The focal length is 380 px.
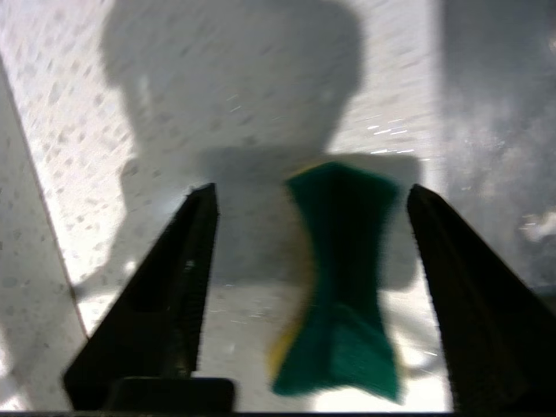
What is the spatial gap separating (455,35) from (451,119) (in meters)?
0.073

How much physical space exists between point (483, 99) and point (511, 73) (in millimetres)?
33

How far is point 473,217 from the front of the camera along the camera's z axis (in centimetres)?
37.7

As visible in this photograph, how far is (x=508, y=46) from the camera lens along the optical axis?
1.122ft

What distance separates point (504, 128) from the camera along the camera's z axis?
35.8cm

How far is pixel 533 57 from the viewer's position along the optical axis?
34.5 centimetres

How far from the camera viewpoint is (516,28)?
33.8 cm

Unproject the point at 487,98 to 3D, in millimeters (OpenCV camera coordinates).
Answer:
(196, -102, 352)

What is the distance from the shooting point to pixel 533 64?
347mm

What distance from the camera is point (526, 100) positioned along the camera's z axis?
35.3cm

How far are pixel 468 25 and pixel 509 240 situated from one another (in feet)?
0.697

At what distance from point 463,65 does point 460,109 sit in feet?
0.129

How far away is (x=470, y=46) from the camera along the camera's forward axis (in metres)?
0.340

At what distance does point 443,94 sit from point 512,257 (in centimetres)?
18.3

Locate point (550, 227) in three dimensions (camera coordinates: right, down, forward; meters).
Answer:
(0.275, 0.019, 0.379)

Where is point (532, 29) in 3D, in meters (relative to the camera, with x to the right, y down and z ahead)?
(0.229, -0.161, 0.339)

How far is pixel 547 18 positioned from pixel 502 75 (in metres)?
0.060

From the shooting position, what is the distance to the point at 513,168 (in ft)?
1.204
